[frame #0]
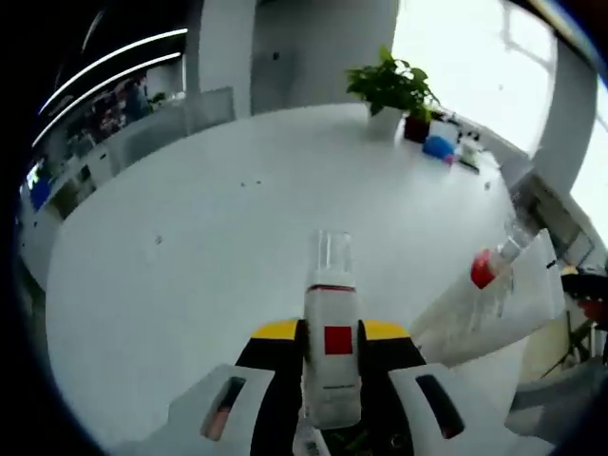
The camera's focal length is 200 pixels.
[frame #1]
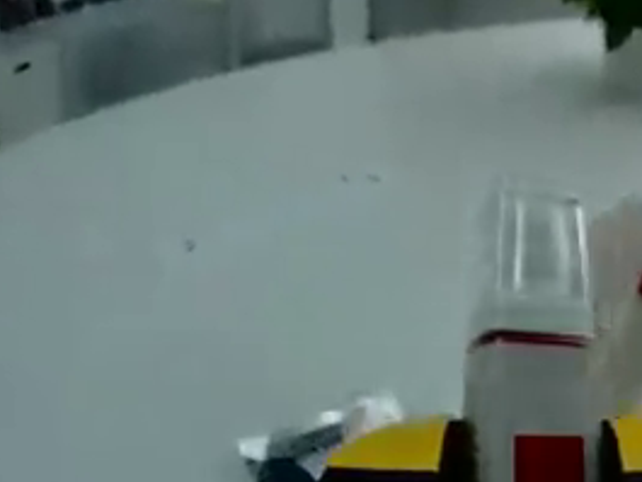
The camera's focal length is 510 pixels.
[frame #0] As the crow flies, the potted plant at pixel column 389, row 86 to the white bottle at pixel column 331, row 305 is 30.7 inches.
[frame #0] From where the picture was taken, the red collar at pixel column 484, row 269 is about 4.3 inches away.
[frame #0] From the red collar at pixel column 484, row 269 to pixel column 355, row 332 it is 4.1 inches.
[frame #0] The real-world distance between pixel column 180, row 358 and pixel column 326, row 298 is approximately 7.8 inches.
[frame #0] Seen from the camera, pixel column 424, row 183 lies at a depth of 18.1 inches.
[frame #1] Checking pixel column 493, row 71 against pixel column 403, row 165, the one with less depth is pixel column 403, row 165.
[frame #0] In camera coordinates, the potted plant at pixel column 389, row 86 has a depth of 22.4 inches.
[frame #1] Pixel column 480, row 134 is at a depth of 26.5 inches.
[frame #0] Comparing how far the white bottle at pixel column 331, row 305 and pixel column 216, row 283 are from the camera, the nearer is the white bottle at pixel column 331, row 305.
